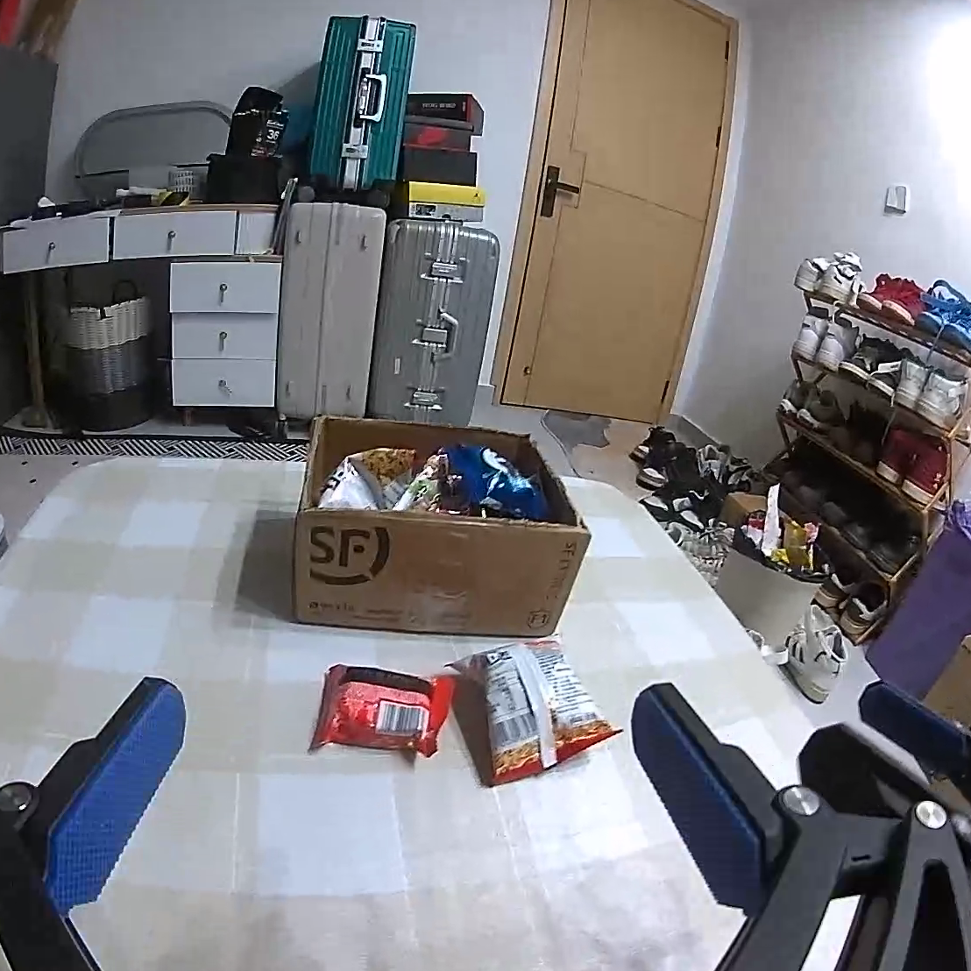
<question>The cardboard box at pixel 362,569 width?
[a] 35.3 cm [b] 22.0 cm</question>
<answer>b</answer>
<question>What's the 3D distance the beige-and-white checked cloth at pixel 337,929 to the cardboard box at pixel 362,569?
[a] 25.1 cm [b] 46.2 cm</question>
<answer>a</answer>
